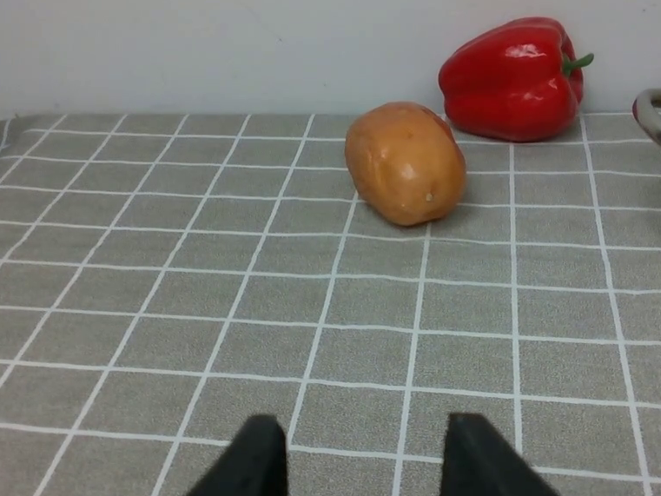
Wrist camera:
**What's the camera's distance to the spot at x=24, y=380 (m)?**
0.345m.

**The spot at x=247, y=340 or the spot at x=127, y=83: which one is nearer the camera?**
The spot at x=247, y=340.

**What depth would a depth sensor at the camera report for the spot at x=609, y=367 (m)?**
0.330m.

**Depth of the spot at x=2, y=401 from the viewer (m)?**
0.335m.

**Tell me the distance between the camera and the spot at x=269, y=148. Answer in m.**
0.518m.

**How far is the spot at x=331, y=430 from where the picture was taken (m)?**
0.310m.

